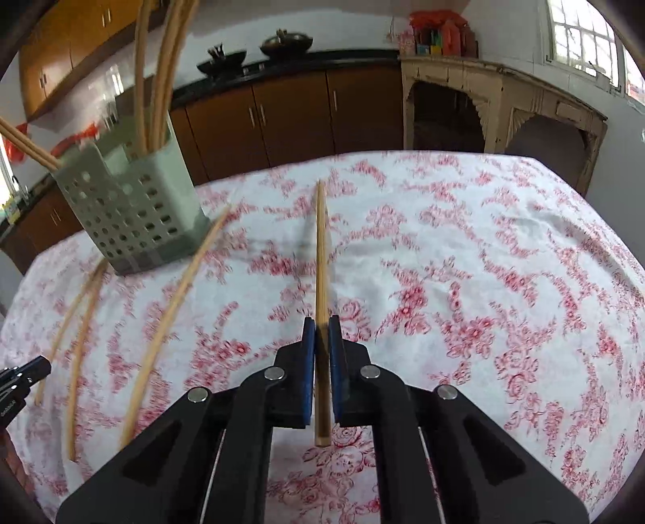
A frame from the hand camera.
In camera coordinates, the surface at column 135, row 241 has a depth of 0.19 metres.
In camera coordinates, the surface at column 367, row 306 has a depth of 0.16 metres.
In camera coordinates, the surface at column 188, row 144 has a depth of 1.14 metres.
In camera coordinates, the surface at column 201, row 269 has a depth of 0.20 metres.
In camera coordinates, the surface at column 398, row 320 has a depth of 0.15 metres.
In camera coordinates, the surface at column 346, row 263 has a depth of 0.19 metres.
From where the picture was taken, the surface at column 404, row 343 is about 0.14 metres away.
